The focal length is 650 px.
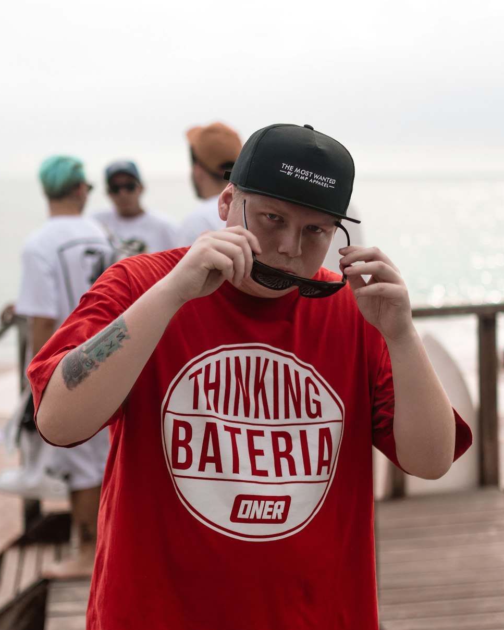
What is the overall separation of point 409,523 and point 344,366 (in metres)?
2.77

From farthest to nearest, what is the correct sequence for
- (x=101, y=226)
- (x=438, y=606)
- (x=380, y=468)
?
(x=380, y=468) → (x=101, y=226) → (x=438, y=606)

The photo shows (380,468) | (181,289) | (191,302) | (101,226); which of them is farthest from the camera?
(380,468)

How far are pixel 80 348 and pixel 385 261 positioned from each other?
1.83 feet

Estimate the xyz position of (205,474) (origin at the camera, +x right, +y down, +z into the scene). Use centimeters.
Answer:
(-9, 29, 120)

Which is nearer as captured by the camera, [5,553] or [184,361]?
[184,361]

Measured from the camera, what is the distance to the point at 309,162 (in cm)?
117

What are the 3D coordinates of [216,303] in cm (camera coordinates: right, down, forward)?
(-7, -2, 127)

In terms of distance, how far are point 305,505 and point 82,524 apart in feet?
8.62

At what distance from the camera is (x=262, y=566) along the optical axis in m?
1.22

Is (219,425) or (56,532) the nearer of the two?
(219,425)

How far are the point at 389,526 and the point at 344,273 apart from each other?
9.38 feet

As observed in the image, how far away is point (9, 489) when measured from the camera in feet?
11.3

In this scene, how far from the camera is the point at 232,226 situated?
118 cm

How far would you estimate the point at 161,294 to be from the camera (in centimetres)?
107

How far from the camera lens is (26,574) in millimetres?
3458

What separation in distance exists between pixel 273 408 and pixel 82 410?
0.36 meters

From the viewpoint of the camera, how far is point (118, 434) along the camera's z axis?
4.23 ft

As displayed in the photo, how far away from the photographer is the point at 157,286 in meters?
1.08

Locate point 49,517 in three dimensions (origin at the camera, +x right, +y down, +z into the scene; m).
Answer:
(-1.20, 1.21, 3.90)

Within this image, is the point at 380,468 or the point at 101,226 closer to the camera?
the point at 101,226

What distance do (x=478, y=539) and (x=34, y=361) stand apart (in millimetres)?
3074

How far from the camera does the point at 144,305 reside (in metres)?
1.07
